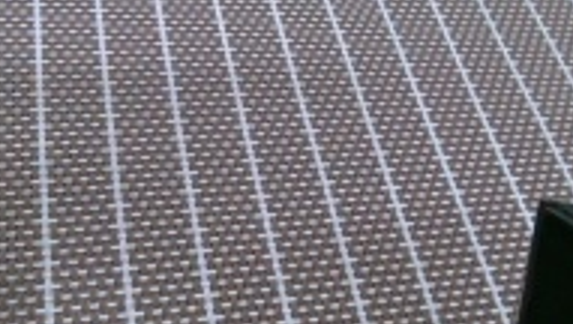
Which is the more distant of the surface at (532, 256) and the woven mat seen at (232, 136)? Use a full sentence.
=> Checking the surface at (532, 256) against the woven mat seen at (232, 136), the farther from the camera turns out to be the woven mat seen at (232, 136).
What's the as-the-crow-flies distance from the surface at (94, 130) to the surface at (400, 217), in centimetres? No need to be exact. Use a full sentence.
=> Between the surface at (94, 130) and the surface at (400, 217), the distance is 6 centimetres.
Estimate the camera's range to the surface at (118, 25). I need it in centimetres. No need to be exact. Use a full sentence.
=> The distance between the lens and the surface at (118, 25) is 13 centimetres.
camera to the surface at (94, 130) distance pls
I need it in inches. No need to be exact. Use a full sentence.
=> The surface at (94, 130) appears at a camera distance of 5 inches.
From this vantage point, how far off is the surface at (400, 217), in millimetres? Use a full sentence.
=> From where the picture was taken, the surface at (400, 217) is about 123 millimetres away.
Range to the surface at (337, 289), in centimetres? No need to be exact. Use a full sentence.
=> Relative to the camera, the surface at (337, 289) sits at a depth of 11 centimetres.
